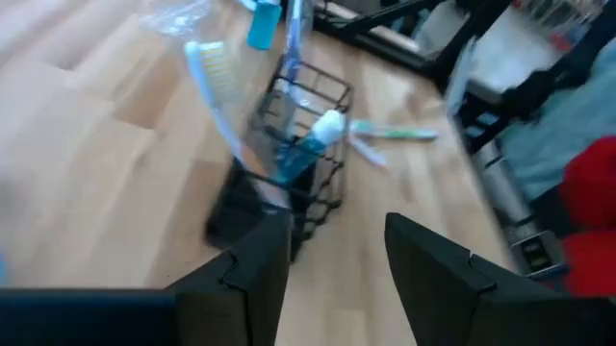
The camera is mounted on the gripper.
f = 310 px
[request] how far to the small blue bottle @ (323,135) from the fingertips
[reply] 15.3 centimetres
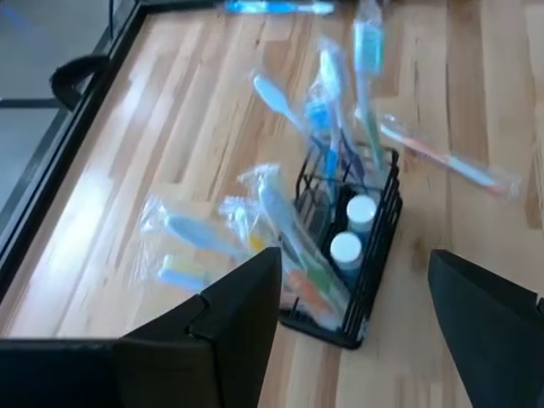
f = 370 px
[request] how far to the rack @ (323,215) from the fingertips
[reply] 20.1 centimetres
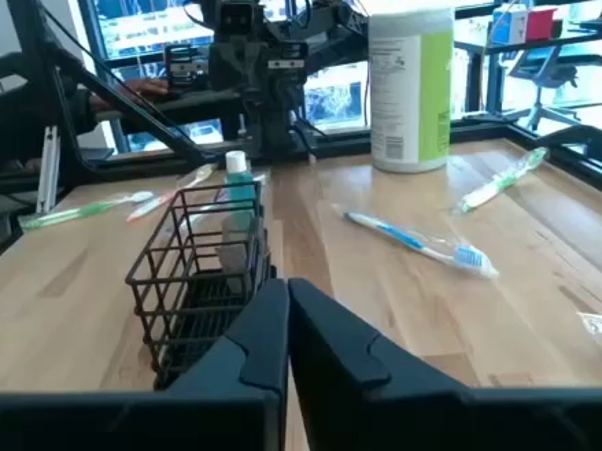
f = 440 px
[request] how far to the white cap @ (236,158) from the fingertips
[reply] 40.0 centimetres
